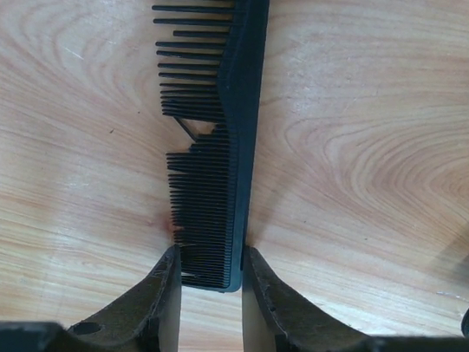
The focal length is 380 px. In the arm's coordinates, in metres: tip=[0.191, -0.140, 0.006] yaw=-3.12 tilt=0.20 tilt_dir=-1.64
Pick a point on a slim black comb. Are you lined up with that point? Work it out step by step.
Slim black comb: at (228, 130)
Spot straight below the gripper: (213, 255)
Error right in the picture ~ 0.004 m
Error up in the picture ~ 0.057 m
Picture right, in the arm's axes = (cos(yaw), sin(yaw)) = (cos(-3.12), sin(-3.12)) = (-1.000, -0.022)
Picture up, in the arm's axes = (-sin(yaw), cos(yaw)) = (0.022, -1.000)
Move = error right * picture right + error up * picture up = 0.004 * (-1.000, -0.022) + 0.057 * (0.022, -1.000) = (-0.003, -0.057) m
Target = tip + move = (0.191, -0.140) + (-0.003, -0.057) = (0.188, -0.197) m
Length of the move = sqrt((-0.003)**2 + (-0.057)**2) = 0.057 m
Lined up (within 0.02 m)? 0.057 >= 0.02, so no
